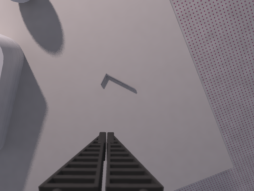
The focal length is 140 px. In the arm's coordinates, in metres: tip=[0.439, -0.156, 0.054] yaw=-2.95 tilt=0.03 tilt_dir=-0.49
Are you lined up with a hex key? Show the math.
Hex key: at (116, 80)
Spot straight below the gripper: (111, 103)
Error right in the image ≈ 0.007 m
Error up in the image ≈ 0.036 m
Image right, in the arm's axes = (cos(yaw), sin(yaw)) = (cos(-2.95), sin(-2.95)) = (-0.982, -0.190)
Image up, in the arm's axes = (-sin(yaw), cos(yaw)) = (0.190, -0.982)
Move = error right * image right + error up * image up = 0.007 * (-0.982, -0.190) + 0.036 * (0.190, -0.982) = (0.000, -0.037) m
Goal = tip + move = (0.439, -0.156) + (0.000, -0.037) = (0.439, -0.193) m
Distance to move = sqrt(0.000^2 + (-0.037)^2) = 0.037 m
Lined up (within 0.02 m)? 0.037 >= 0.02, so no
